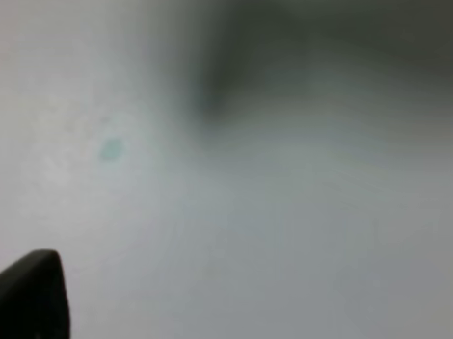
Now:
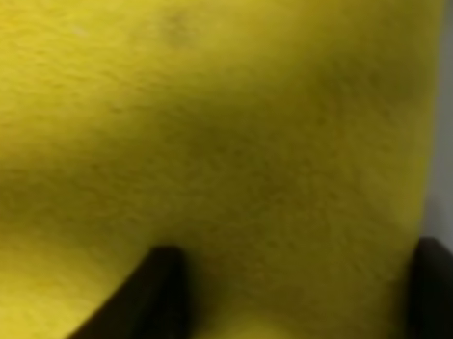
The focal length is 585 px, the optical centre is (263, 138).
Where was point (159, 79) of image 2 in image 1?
out of view
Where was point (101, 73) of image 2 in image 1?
out of view
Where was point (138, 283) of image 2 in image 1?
on the gripper
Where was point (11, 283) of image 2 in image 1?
out of view
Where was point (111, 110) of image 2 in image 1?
out of view
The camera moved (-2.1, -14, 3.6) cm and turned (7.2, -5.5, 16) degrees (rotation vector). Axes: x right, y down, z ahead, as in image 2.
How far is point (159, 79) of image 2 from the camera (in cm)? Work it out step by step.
Same point in image 1: out of view, so can't triangulate
Estimated depth ≈ 10.1 cm
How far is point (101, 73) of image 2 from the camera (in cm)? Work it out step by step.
Same point in image 1: out of view, so can't triangulate
Estimated depth ≈ 10.2 cm
